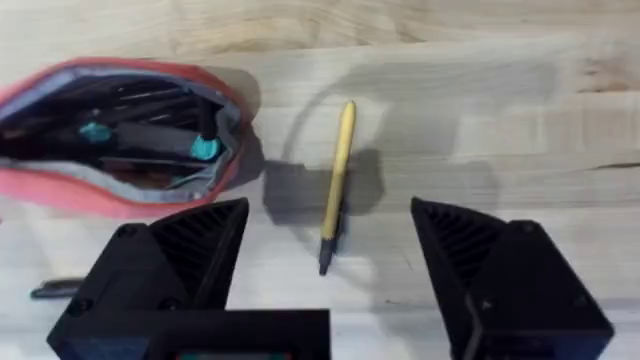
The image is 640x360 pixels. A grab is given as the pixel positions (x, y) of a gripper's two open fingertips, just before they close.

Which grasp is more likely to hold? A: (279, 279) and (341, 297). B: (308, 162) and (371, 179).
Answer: B

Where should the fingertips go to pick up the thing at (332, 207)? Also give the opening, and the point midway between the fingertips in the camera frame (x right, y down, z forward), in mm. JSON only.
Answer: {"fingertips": [[302, 197], [367, 204]], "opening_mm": 55, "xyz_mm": [9, 22, 309]}

